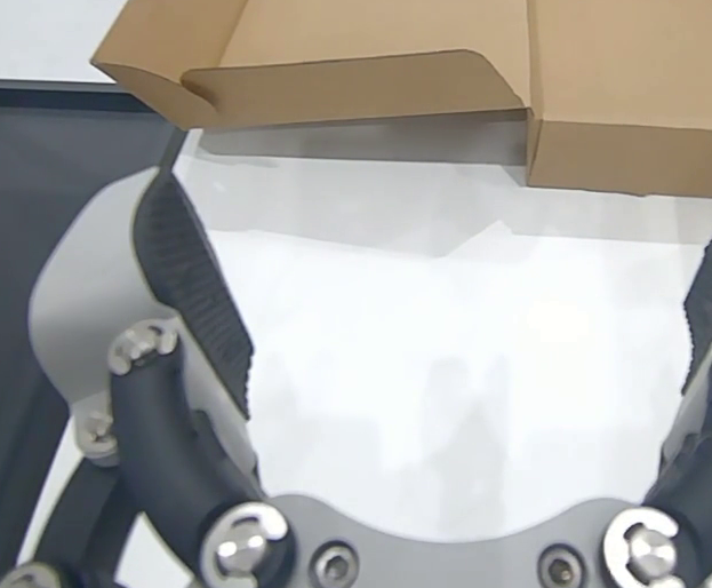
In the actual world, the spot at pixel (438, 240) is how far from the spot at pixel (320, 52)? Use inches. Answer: 5.9 inches.
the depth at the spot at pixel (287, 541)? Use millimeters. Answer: 70 millimeters.
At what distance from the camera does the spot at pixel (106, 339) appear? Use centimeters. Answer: 9.5 centimeters.
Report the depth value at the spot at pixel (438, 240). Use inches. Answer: 12.8 inches.
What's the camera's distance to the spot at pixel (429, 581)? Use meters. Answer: 0.067 meters.
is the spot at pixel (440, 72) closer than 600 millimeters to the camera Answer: Yep.
